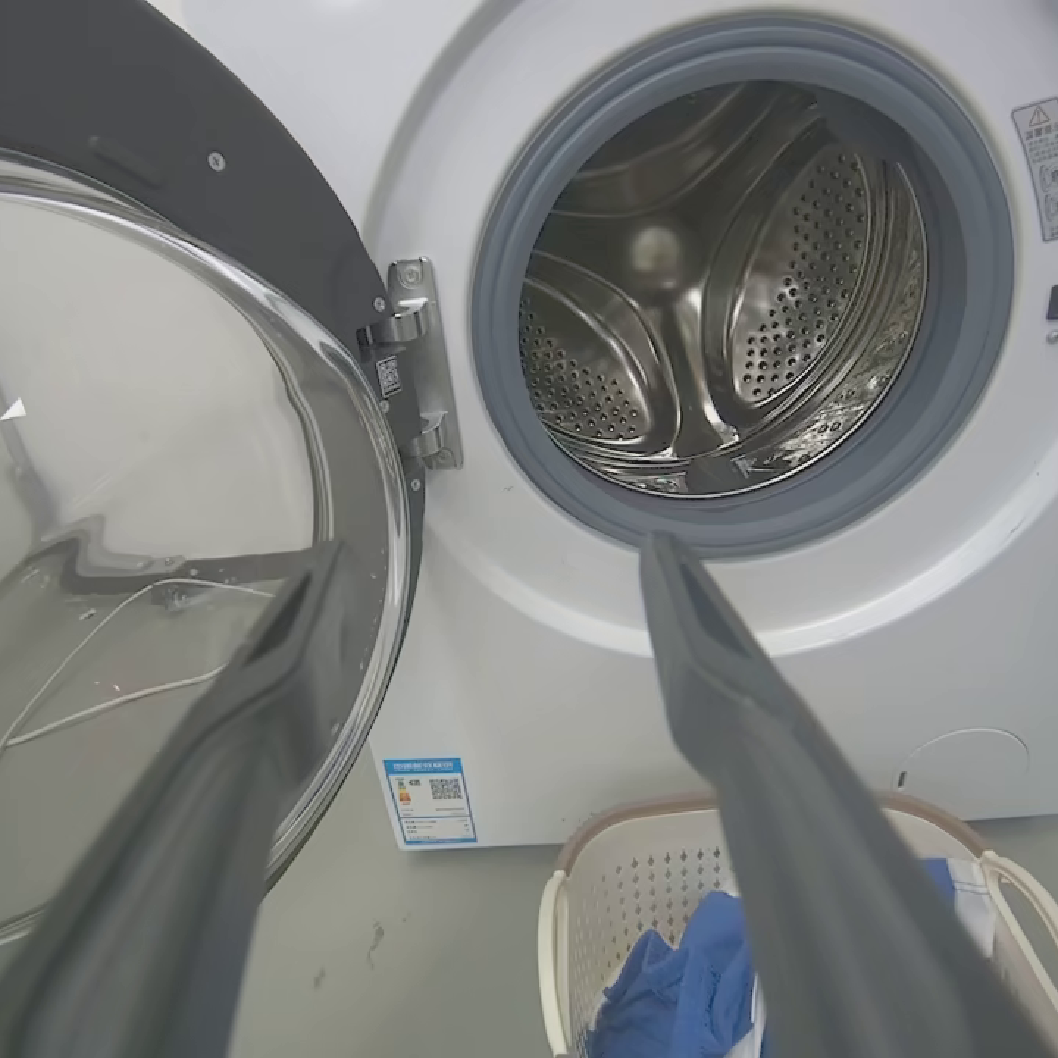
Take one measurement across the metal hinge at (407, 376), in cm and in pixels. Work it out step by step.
Actual size ≈ 12.3 cm
Endpoints: (390, 266), (420, 459)
Size in pixels = √((420 − 390)² + (459 − 266)²) = 195 px
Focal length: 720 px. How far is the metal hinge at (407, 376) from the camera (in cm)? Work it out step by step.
Depth = focal length × actual size / size in pixels = 720 × 12.3 / 195 = 45.4 cm
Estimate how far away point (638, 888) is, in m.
0.55
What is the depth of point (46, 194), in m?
0.24
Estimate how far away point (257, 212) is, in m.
0.33
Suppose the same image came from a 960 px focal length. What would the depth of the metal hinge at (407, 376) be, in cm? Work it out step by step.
Depth = focal length × actual size / size in pixels = 960 × 12.3 / 195 = 60.6 cm
